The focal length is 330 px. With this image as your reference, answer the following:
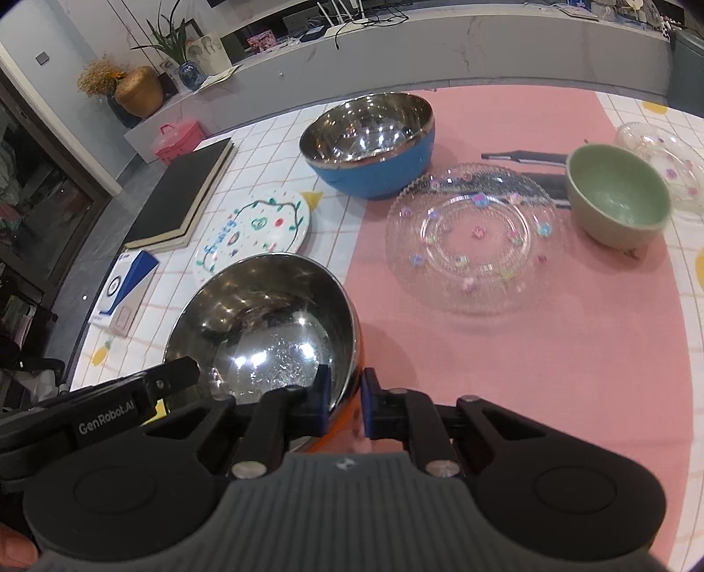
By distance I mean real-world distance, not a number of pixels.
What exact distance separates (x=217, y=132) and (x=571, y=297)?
1934 millimetres

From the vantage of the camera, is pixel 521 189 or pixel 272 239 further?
pixel 272 239

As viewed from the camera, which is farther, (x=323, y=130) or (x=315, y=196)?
(x=315, y=196)

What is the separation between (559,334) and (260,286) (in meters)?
0.201

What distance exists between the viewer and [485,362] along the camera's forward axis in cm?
20.5

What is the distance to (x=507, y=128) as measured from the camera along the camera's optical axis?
12.13 inches

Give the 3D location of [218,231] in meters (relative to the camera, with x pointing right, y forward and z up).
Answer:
(-0.153, 0.368, 0.078)

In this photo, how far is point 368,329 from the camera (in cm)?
24.9

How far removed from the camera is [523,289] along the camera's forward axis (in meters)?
0.219

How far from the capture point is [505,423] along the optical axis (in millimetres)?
75

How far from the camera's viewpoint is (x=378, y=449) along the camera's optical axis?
193 millimetres

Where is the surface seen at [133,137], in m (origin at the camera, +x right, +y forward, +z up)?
(-1.447, 1.707, 1.084)

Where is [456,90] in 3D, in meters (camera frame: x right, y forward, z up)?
(0.152, 0.375, 0.286)

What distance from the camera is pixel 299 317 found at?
191 mm

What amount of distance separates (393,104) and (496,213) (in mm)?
149

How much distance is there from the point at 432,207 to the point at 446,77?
1254mm

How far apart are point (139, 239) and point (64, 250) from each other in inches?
81.73

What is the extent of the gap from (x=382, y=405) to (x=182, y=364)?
108 mm

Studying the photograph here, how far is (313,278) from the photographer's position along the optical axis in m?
0.176

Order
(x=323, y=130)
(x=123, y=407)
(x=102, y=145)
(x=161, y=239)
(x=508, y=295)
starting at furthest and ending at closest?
1. (x=102, y=145)
2. (x=161, y=239)
3. (x=323, y=130)
4. (x=508, y=295)
5. (x=123, y=407)

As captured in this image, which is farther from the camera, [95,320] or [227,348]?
[95,320]

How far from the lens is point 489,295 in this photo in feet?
0.745

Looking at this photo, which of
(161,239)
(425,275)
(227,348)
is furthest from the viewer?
(161,239)
